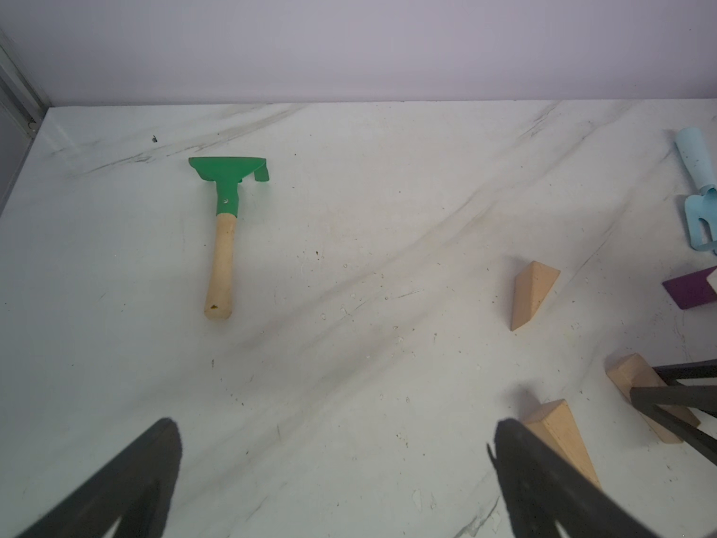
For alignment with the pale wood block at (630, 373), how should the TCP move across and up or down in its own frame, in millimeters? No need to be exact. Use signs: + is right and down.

(242, 114)

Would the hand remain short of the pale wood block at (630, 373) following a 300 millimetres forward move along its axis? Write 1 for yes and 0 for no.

0

